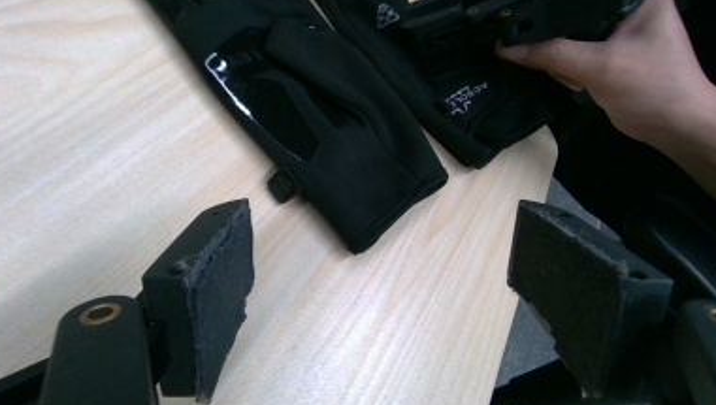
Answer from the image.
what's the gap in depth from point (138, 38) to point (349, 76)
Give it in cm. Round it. 4 centimetres
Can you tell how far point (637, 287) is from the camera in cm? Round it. 7 centimetres
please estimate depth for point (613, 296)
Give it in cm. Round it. 7 centimetres
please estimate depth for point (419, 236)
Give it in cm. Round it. 22 centimetres
